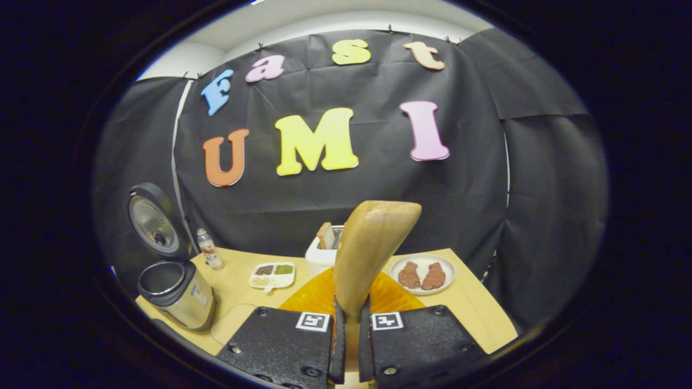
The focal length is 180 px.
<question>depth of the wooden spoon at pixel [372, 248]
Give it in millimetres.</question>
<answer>About 71 mm from the camera.</answer>
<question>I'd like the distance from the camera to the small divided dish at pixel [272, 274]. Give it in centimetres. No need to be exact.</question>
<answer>Depth: 49 cm.</answer>
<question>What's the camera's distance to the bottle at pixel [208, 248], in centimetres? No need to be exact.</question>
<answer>I'd say 47 cm.</answer>
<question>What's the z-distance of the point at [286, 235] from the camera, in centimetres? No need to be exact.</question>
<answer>It's roughly 74 cm from the lens.</answer>
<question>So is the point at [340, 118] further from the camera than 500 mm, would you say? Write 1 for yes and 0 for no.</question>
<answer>1</answer>
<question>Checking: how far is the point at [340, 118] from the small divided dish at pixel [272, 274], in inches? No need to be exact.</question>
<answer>About 30 in apart.</answer>
